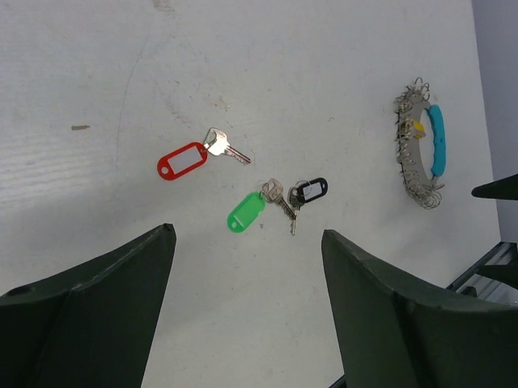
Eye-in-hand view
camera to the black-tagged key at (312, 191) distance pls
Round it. It's 14 inches away.
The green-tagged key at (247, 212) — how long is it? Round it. About 2 inches, I think.
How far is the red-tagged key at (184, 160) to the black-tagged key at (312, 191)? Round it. Approximately 6 inches.
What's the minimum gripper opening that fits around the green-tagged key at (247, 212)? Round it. Something like 1 inch.
